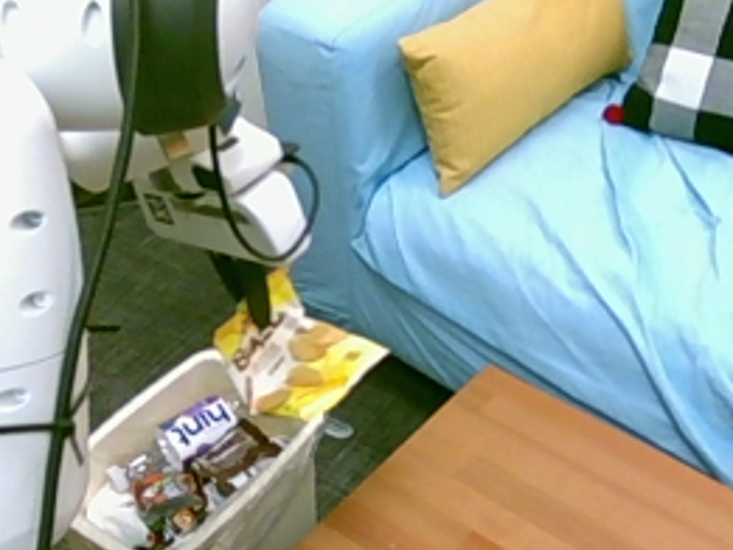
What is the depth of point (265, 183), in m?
0.93
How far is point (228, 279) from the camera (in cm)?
105.3
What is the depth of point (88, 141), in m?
0.81
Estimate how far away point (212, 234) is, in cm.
100.3
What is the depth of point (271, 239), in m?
0.94
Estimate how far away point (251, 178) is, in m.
0.92
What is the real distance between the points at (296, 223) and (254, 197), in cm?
4.8
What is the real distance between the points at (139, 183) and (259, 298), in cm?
15.4
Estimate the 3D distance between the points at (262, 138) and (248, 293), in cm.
16.6
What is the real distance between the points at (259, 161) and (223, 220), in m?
0.08
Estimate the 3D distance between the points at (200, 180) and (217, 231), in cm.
7.4
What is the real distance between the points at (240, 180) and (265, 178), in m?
0.03
